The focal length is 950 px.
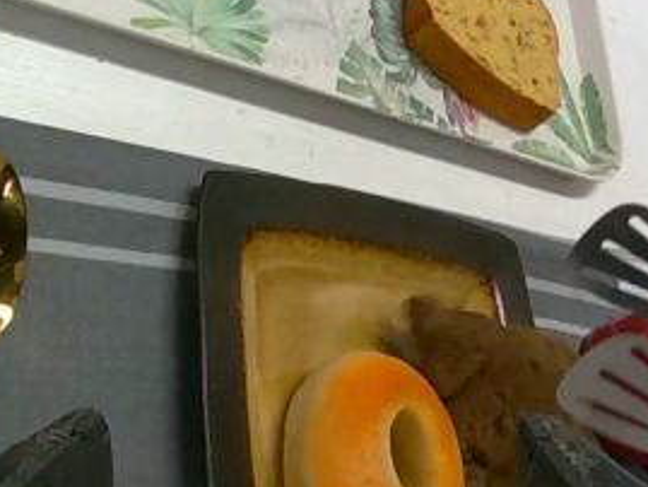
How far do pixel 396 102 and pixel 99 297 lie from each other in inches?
8.35

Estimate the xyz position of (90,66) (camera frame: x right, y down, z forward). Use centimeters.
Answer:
(-9.6, -7.2, 39.7)

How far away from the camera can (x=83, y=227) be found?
363 millimetres

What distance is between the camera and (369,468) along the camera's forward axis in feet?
1.18

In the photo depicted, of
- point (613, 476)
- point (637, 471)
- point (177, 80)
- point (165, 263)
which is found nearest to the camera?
point (613, 476)

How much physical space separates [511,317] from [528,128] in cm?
14.2

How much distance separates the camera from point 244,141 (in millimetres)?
435

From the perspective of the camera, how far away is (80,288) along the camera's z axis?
355 millimetres

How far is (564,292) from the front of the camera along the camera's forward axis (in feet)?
1.77

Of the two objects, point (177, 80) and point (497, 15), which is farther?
point (497, 15)

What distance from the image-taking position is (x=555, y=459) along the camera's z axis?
11.8 cm

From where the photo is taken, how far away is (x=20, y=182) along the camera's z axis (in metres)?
0.35

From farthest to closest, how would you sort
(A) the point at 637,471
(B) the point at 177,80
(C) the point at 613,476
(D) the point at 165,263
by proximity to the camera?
(A) the point at 637,471, (B) the point at 177,80, (D) the point at 165,263, (C) the point at 613,476

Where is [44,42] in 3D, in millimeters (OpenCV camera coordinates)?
(-111, -80, 387)

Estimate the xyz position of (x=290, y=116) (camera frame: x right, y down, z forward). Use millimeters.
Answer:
(-16, -59, 458)

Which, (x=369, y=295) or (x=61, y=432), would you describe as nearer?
(x=61, y=432)

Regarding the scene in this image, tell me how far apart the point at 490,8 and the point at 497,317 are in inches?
7.09

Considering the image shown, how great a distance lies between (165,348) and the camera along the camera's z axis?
368 mm

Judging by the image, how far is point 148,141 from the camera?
40.2 cm

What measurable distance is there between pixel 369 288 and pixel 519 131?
0.594 ft

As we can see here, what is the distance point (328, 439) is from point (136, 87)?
0.17 m

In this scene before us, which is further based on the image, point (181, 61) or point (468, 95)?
point (468, 95)
